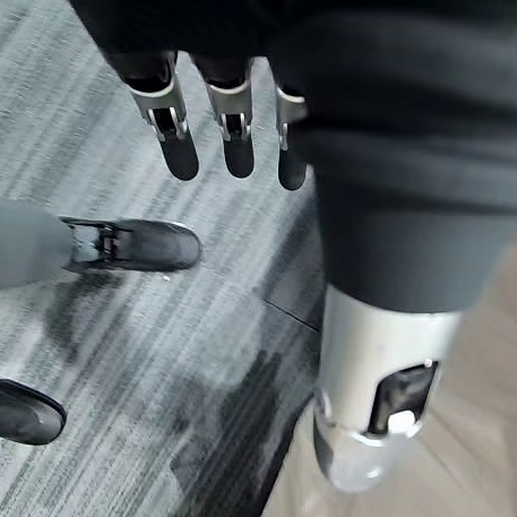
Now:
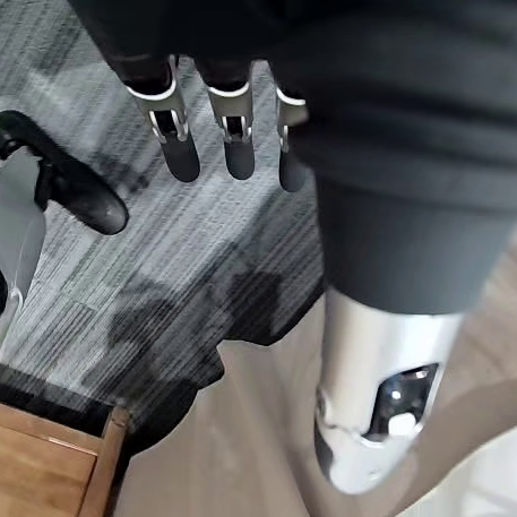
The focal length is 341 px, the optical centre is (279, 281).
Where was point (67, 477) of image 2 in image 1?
out of view
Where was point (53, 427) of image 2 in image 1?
out of view
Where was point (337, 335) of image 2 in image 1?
on the gripper
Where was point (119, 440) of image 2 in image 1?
out of view
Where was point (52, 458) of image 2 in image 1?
out of view
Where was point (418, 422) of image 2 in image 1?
on the gripper
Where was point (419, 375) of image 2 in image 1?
on the gripper
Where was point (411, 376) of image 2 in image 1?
on the gripper
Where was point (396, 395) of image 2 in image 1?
on the gripper
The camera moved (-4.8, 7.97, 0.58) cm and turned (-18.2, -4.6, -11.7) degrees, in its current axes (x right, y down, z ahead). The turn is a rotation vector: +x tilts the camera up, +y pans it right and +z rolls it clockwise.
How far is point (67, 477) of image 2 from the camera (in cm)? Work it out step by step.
In image 1: out of view, so can't triangulate
Estimated depth ≈ 56.3 cm
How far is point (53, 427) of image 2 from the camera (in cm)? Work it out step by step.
In image 1: out of view, so can't triangulate
Estimated depth ≈ 60.8 cm
